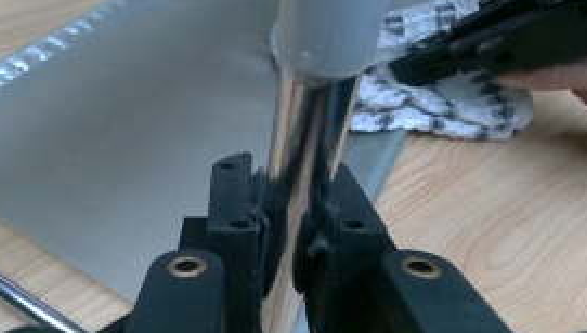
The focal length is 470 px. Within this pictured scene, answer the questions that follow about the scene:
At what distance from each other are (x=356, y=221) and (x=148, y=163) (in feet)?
0.69

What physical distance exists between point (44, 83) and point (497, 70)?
0.29 m

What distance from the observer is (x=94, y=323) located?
0.637 feet

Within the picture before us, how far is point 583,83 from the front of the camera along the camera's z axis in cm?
28.1

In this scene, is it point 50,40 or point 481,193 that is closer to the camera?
point 481,193

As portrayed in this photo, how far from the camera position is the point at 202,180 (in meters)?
0.26

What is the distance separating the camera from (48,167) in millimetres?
253

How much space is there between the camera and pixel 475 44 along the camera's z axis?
29.3 cm

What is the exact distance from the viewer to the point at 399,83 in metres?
0.33

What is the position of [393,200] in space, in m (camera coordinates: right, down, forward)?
(0.055, 0.019, 0.277)

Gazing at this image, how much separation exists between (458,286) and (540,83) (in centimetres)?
25.6

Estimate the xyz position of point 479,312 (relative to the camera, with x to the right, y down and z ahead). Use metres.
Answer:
(0.024, 0.019, 0.065)

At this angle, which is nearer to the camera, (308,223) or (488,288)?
(308,223)

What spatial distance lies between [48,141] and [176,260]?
9.26 inches

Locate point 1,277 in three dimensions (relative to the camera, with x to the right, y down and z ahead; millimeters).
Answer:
(-135, 52, 200)

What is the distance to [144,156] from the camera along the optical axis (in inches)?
10.66

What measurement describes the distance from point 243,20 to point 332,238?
0.36 m

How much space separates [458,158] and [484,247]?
2.71 inches

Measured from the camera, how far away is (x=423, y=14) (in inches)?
13.72

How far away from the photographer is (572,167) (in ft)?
1.06

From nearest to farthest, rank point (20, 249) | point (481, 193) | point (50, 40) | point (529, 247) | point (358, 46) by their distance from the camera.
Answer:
point (358, 46) → point (20, 249) → point (529, 247) → point (481, 193) → point (50, 40)

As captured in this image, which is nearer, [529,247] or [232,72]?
[529,247]

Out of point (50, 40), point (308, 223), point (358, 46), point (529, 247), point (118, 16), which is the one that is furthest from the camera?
point (118, 16)
